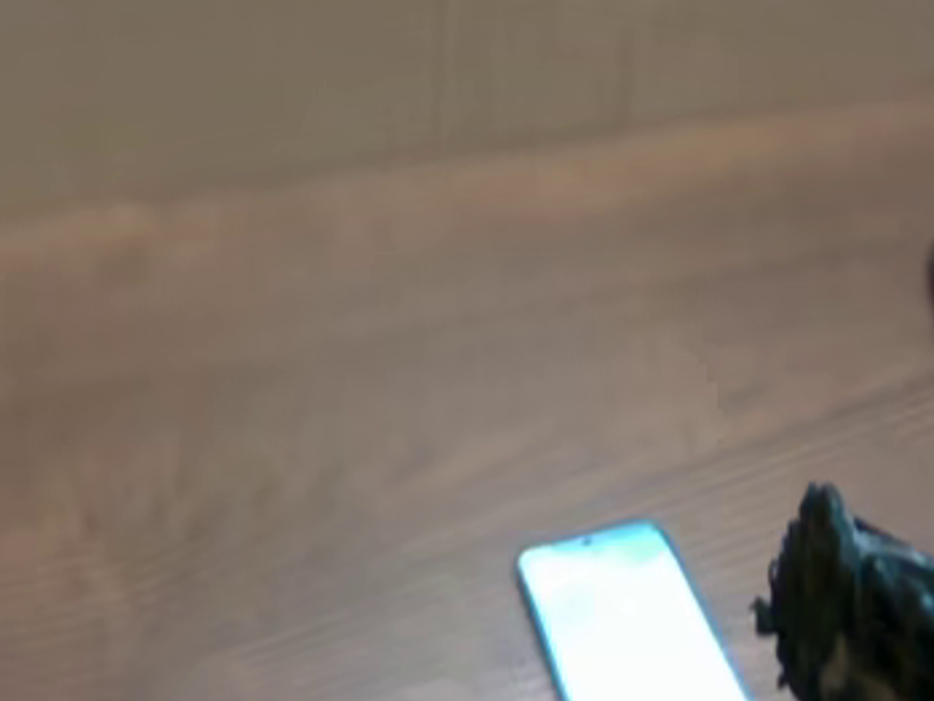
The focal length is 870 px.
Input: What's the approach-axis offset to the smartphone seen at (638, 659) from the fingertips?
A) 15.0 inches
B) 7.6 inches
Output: B
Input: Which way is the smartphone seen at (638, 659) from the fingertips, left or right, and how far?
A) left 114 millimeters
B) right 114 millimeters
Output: B
